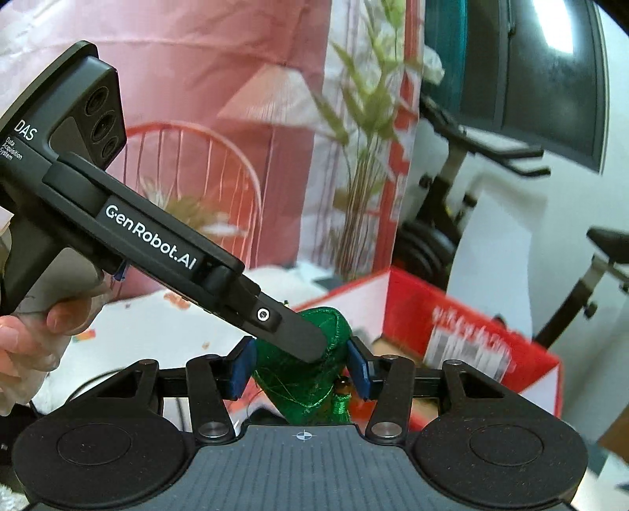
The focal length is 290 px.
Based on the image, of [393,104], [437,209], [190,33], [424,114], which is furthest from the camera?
[437,209]

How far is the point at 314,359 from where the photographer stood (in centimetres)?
13.1

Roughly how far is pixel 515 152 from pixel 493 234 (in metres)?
0.390

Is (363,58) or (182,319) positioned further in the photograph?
(363,58)

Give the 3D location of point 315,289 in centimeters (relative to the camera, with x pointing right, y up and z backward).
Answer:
(3.3, -2.9, -62.8)

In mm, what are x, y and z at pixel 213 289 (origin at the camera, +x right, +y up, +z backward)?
(-30, -5, -99)

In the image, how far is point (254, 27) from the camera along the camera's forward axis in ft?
1.279

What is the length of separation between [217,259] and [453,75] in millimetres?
1638

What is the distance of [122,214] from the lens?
84 mm

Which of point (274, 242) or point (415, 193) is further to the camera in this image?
point (415, 193)

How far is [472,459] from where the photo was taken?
0.040 m

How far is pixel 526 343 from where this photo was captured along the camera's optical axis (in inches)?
11.70

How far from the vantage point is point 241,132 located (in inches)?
19.33

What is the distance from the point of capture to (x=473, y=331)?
0.356m

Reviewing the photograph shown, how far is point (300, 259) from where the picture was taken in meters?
0.741

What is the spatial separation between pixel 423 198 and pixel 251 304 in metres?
0.982

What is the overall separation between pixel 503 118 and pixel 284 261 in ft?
3.845

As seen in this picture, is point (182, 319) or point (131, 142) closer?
point (131, 142)

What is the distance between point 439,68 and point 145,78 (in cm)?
132.9

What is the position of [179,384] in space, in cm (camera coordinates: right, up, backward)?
(-3.8, -3.4, -8.2)

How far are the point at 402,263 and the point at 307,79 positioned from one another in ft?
2.394

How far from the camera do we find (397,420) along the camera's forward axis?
60 millimetres

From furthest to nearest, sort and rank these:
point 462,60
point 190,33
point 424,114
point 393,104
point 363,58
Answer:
point 462,60, point 424,114, point 393,104, point 363,58, point 190,33
